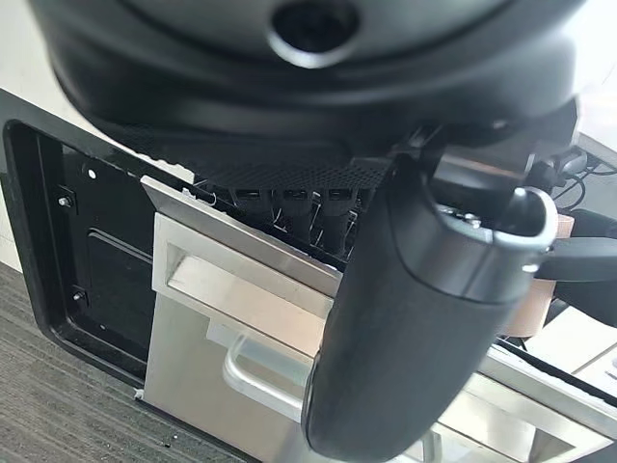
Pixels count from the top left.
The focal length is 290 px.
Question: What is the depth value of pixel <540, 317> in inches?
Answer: 5.9

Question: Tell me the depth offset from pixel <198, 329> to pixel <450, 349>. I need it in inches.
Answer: -6.6

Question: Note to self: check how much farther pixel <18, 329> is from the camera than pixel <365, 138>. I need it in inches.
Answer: 20.9

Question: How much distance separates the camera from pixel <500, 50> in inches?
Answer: 1.7

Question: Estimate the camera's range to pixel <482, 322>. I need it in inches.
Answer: 2.3

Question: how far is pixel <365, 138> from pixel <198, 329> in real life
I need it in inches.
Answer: 8.7

